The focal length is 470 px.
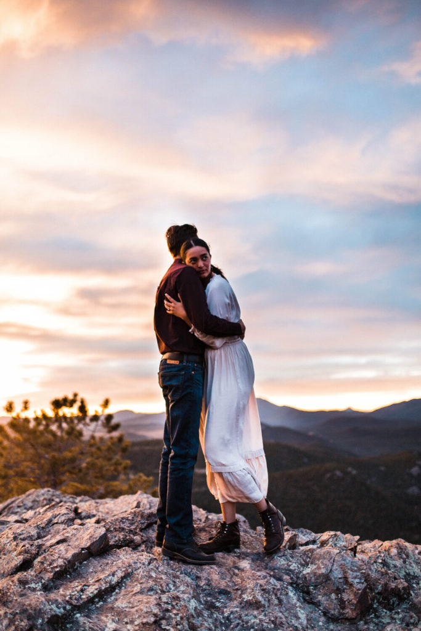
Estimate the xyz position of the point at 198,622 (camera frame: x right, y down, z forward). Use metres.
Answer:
(-0.09, 2.17, 3.30)

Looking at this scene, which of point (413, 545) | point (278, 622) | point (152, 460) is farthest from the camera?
point (152, 460)

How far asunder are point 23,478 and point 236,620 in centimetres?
1209

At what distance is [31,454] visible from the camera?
1398cm

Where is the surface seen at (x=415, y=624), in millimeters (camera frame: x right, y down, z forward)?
(1577, 2375, 3594)

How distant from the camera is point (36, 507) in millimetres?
6840

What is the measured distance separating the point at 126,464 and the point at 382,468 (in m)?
44.5

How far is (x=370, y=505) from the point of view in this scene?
3712 centimetres

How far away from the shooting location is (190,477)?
4.12m

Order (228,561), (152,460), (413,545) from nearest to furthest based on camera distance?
(228,561), (413,545), (152,460)

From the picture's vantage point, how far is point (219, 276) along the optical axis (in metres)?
4.32

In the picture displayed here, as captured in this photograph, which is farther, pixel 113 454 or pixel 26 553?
pixel 113 454

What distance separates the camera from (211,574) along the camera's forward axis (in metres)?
3.94

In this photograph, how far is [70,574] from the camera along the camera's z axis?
3.71 m

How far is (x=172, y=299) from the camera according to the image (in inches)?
162

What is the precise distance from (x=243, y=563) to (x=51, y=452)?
1113cm

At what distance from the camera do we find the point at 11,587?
329 centimetres

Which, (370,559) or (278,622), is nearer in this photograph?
(278,622)

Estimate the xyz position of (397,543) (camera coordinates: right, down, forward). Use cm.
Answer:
(201, 244, 501)

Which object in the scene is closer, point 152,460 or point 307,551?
point 307,551

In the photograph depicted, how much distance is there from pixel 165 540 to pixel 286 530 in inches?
64.8

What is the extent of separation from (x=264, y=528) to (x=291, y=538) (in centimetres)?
51

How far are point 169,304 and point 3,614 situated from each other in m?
2.48
